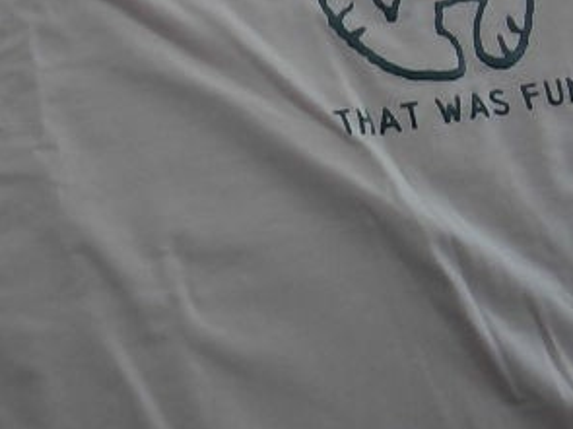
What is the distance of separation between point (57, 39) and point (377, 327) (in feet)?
0.47

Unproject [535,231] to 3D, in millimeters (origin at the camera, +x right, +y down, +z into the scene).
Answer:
(88, 6, 332)

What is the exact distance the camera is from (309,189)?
0.31 m

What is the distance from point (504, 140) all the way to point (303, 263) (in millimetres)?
90

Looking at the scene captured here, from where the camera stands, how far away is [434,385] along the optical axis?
0.31 meters

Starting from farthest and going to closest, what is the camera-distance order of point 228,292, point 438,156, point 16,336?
point 438,156, point 228,292, point 16,336

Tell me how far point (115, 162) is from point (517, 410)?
15.9cm

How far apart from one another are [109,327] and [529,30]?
19.2 cm

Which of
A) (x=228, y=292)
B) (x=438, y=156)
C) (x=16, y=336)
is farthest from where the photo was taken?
(x=438, y=156)

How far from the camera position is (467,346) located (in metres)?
0.32

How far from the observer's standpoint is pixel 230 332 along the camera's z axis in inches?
11.41

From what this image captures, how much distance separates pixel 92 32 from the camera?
29.3 centimetres

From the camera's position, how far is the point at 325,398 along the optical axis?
296mm

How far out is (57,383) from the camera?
0.887ft

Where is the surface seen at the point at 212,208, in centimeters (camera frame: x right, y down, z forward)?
(-2.4, -0.2, 29.5)

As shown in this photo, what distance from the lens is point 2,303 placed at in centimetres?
26.9

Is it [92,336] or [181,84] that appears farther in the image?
[181,84]

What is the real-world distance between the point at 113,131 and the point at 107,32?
3.4cm

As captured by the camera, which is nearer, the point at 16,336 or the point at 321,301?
the point at 16,336

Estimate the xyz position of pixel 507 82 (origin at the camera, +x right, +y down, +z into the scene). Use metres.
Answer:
(0.081, -0.049, 0.340)

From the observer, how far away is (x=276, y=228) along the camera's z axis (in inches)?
11.85

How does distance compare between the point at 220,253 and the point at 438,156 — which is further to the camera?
the point at 438,156
